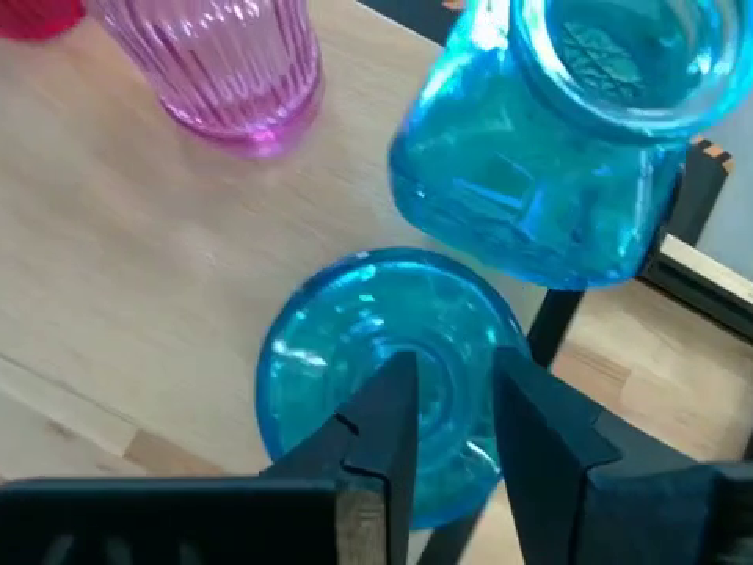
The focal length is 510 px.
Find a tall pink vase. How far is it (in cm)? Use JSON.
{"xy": [225, 54], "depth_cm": 14.5}
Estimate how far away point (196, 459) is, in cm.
19.3
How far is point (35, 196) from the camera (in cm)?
19.8
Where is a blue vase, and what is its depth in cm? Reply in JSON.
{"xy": [576, 85], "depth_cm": 8.5}
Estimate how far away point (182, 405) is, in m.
0.194
